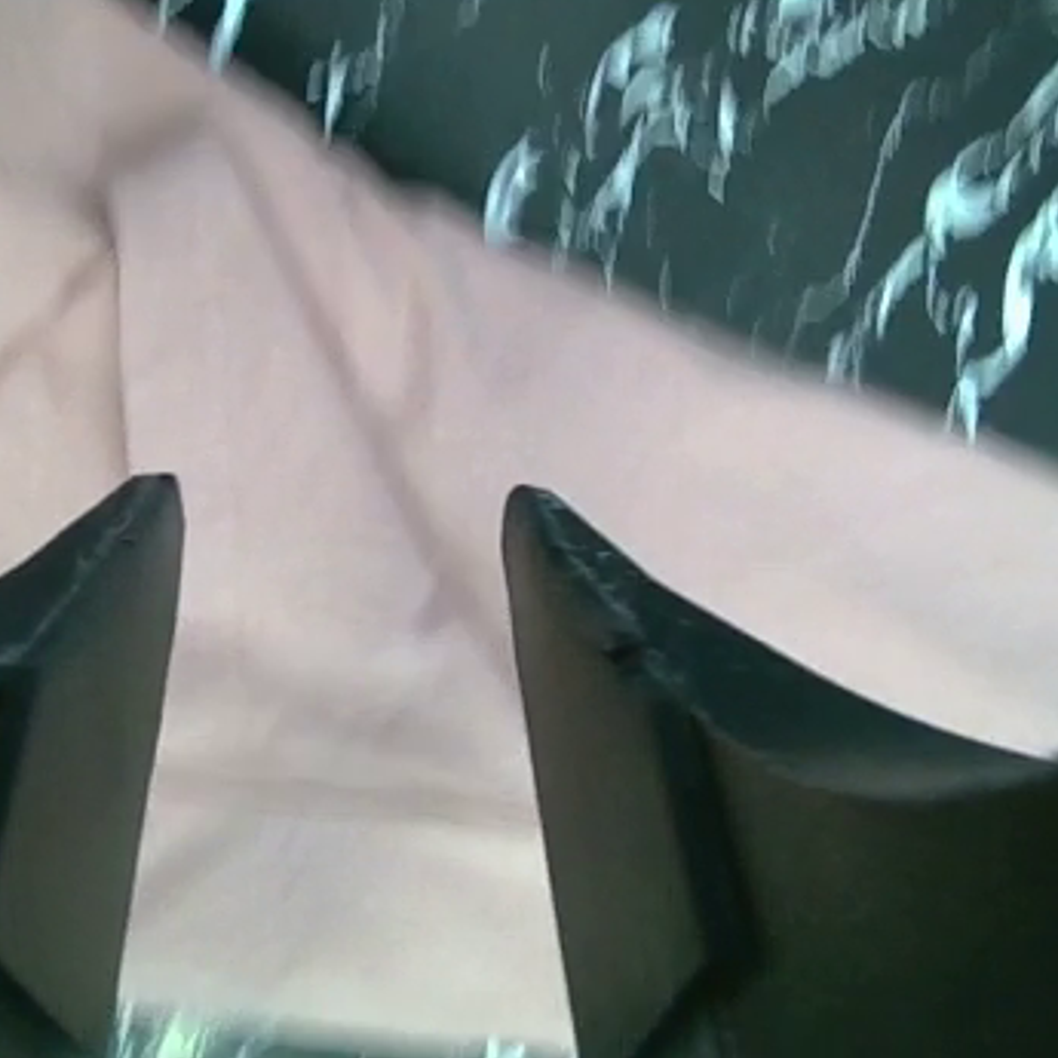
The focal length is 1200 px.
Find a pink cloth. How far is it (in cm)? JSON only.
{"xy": [35, 262], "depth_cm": 27.2}
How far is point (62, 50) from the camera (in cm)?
26.5
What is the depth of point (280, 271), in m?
0.282
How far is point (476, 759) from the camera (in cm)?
32.6
